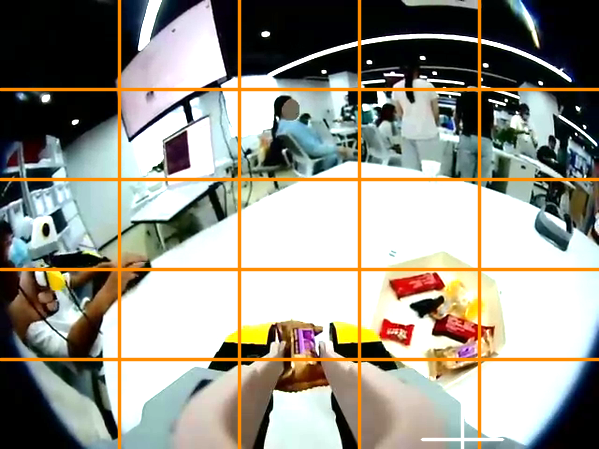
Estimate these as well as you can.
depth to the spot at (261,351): 76 mm.
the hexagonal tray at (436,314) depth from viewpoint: 202 mm.
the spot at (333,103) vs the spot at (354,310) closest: The spot at (354,310).
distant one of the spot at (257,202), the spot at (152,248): The spot at (152,248).
